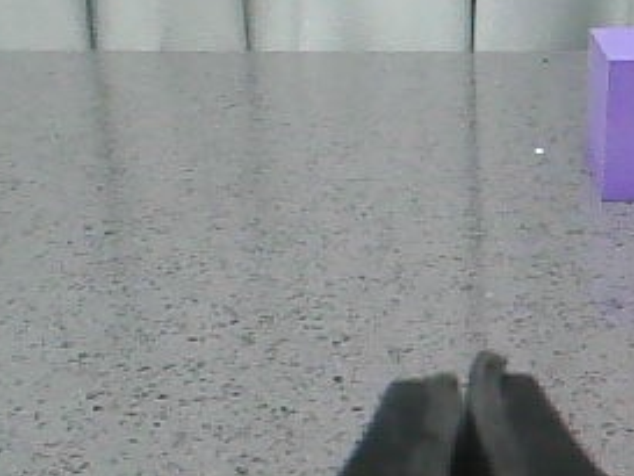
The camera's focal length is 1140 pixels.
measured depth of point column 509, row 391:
0.114 m
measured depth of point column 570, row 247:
0.411 m
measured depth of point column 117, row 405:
0.327 m
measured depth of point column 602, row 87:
0.447 m
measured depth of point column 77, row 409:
0.327 m
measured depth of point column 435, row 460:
0.099 m
